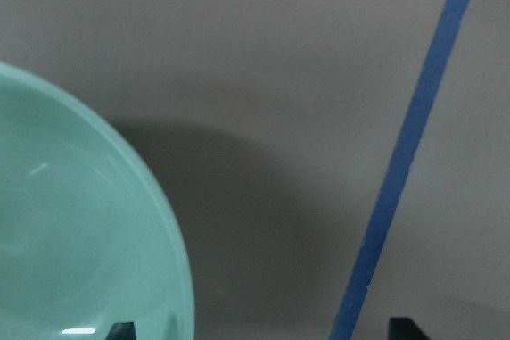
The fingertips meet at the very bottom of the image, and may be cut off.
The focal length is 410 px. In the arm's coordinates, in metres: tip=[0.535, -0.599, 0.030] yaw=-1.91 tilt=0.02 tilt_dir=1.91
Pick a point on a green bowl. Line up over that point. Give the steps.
Green bowl: at (28, 250)
Where the gripper would land: (255, 298)
Offset right in the image: about -0.099 m
Offset up in the image: about 0.025 m
Image right, in the arm's axes = (cos(yaw), sin(yaw)) = (cos(-1.91), sin(-1.91)) = (-0.333, -0.943)
Image up, in the arm's axes = (-sin(yaw), cos(yaw)) = (0.943, -0.333)
Move = offset right * image right + offset up * image up = -0.099 * (-0.333, -0.943) + 0.025 * (0.943, -0.333) = (0.057, 0.085) m
Target = tip + move = (0.535, -0.599) + (0.057, 0.085) = (0.592, -0.514) m
Distance to move = sqrt(0.057^2 + 0.085^2) = 0.102 m
Lined up already (within 0.02 m)? 0.102 >= 0.02, so no
